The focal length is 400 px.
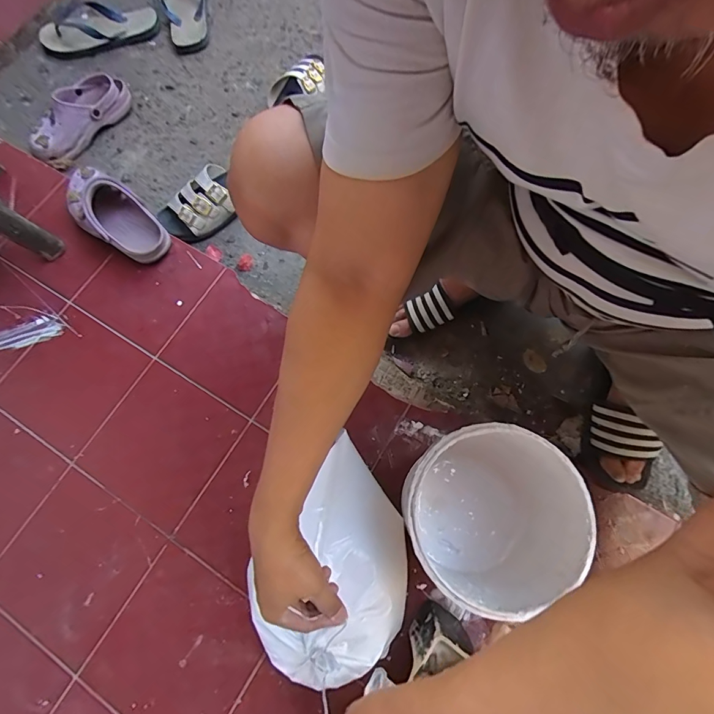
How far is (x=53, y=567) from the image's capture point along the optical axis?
1.941 feet

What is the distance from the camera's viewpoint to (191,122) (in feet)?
2.864

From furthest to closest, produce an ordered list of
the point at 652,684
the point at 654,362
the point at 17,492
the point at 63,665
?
1. the point at 17,492
2. the point at 63,665
3. the point at 654,362
4. the point at 652,684

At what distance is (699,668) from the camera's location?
191 mm

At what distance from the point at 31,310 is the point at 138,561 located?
49.6 cm

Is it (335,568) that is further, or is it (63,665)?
(63,665)

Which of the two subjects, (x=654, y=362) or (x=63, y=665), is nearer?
(x=654, y=362)

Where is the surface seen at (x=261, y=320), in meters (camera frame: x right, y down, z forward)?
(-0.163, -0.062, 0.674)

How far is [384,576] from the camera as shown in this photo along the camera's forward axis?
0.503m

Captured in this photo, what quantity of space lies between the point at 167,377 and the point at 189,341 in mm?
70

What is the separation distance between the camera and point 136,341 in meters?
0.681

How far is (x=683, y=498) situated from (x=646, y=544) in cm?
11.4

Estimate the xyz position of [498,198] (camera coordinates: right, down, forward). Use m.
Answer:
(0.132, -0.148, 0.370)

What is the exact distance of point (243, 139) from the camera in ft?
1.110

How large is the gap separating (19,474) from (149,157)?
0.652 metres

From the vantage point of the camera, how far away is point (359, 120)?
25.0 cm

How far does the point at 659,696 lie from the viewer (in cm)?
20.0

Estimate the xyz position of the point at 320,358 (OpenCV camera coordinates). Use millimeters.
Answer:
(-31, 1, 334)

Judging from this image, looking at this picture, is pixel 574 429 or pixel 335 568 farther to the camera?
pixel 574 429

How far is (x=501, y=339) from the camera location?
688 millimetres

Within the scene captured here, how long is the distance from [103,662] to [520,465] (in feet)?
2.146

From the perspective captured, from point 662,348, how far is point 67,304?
35.19 inches

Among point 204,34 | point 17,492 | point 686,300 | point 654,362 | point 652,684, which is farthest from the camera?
point 204,34
